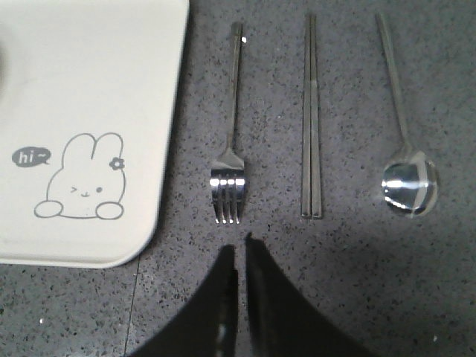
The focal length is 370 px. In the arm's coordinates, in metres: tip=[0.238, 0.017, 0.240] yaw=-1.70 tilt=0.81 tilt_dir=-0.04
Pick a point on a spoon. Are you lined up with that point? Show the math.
Spoon: at (410, 174)
Spot straight below the gripper: (263, 308)
Error right in the image: about 0.107 m
Error up in the image: about 0.086 m
Image right, in the arm's axes = (cos(yaw), sin(yaw)) = (cos(-1.70), sin(-1.70)) = (-0.129, -0.992)
Image up, in the arm's axes = (-sin(yaw), cos(yaw)) = (0.992, -0.129)
Move = error right * image right + error up * image up = 0.107 * (-0.129, -0.992) + 0.086 * (0.992, -0.129) = (0.072, -0.117) m
Target = tip + move = (0.238, 0.017) + (0.072, -0.117) = (0.310, -0.100) m
Distance to move = sqrt(0.072^2 + (-0.117)^2) = 0.137 m
Lined up (within 0.02 m)? 0.137 >= 0.02, so no
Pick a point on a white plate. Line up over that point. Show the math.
White plate: at (90, 67)
Spot straight below the gripper: (263, 308)
Error right in the image: about -0.142 m
Error up in the image: about 0.200 m
Image right, in the arm's axes = (cos(yaw), sin(yaw)) = (cos(-1.70), sin(-1.70)) = (-0.129, -0.992)
Image up, in the arm's axes = (-sin(yaw), cos(yaw)) = (0.992, -0.129)
Move = error right * image right + error up * image up = -0.142 * (-0.129, -0.992) + 0.200 * (0.992, -0.129) = (0.217, 0.115) m
Target = tip + move = (0.238, 0.017) + (0.217, 0.115) = (0.455, 0.132) m
Distance to move = sqrt(0.217^2 + 0.115^2) = 0.246 m
Lined up already (within 0.02 m)? 0.246 >= 0.02, so no
